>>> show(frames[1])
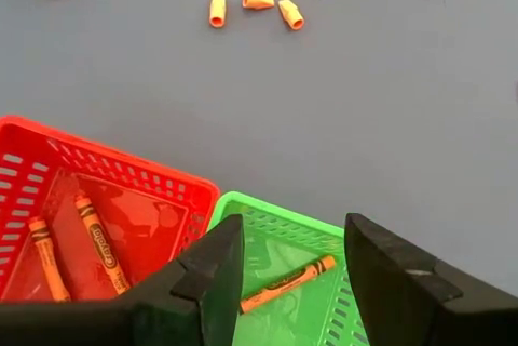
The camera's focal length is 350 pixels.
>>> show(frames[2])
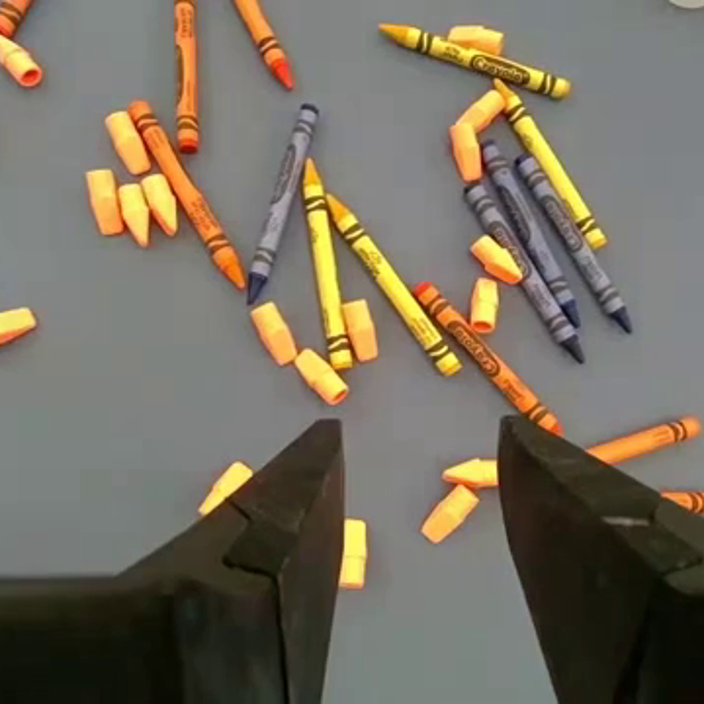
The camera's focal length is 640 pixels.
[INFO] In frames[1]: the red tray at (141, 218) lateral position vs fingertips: left: 89 millimeters
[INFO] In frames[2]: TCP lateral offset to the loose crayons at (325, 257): left: 25 millimeters
